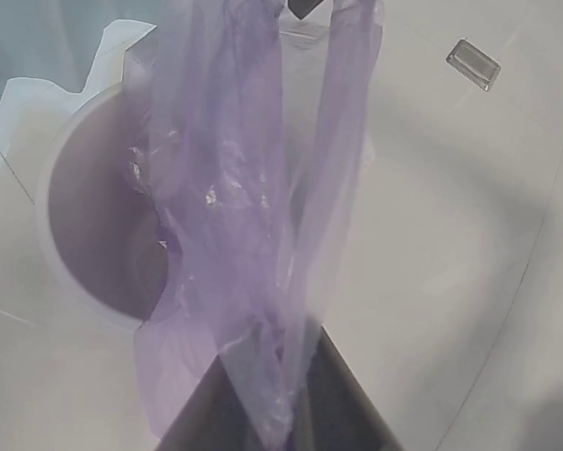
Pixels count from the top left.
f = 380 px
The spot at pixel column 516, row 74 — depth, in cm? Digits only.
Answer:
76.5
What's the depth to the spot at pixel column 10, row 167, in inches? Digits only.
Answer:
19.2
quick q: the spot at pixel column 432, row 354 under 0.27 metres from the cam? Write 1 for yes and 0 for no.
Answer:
0
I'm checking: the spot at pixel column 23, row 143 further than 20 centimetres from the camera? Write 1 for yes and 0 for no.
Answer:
1
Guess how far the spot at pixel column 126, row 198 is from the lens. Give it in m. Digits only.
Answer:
0.423
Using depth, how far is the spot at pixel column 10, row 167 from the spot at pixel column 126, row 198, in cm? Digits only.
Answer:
24.1
